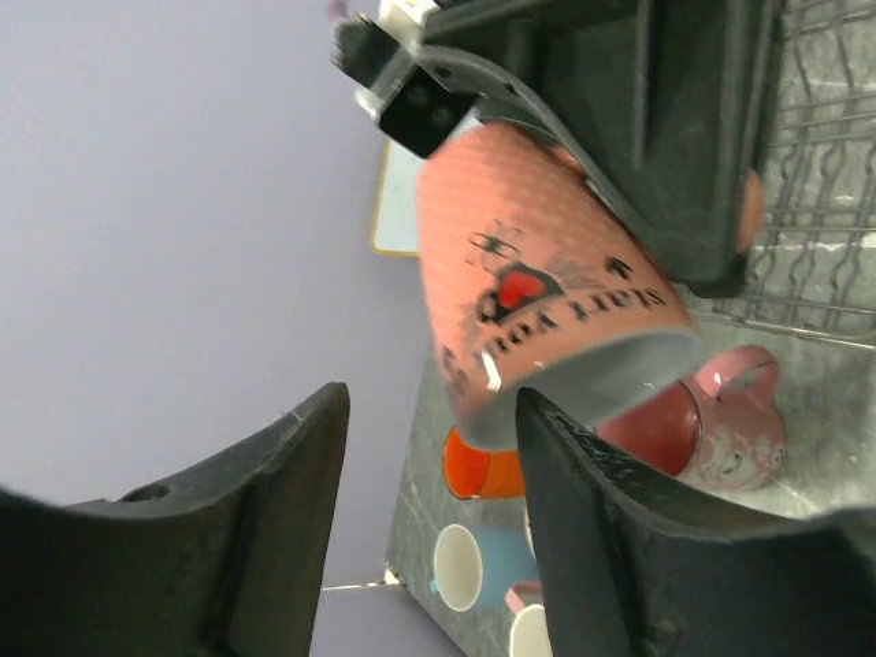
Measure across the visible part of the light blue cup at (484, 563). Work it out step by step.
Physical span: about 7.4 cm
Edge pixels: (482, 606), (486, 526)
Span in the image = sqrt((486 - 482)^2 + (606 - 526)^2) = 80 px
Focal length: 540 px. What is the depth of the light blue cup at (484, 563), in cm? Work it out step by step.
Distance = focal length * physical span / span in the image = 540 * 7.4 / 80 = 50.0 cm
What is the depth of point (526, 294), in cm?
12.8
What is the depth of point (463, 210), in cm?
15.1
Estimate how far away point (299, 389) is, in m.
0.772
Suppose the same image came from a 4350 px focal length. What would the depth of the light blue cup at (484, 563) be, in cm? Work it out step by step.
Distance = focal length * physical span / span in the image = 4350 * 7.4 / 80 = 402.4 cm
